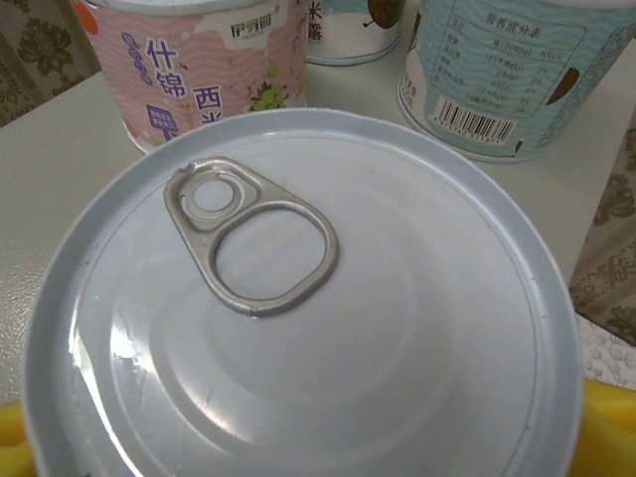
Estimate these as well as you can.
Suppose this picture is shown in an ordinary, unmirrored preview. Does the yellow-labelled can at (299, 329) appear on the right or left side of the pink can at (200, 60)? right
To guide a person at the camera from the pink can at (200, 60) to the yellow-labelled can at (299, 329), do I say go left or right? right
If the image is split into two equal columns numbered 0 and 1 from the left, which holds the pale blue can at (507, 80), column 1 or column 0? column 1
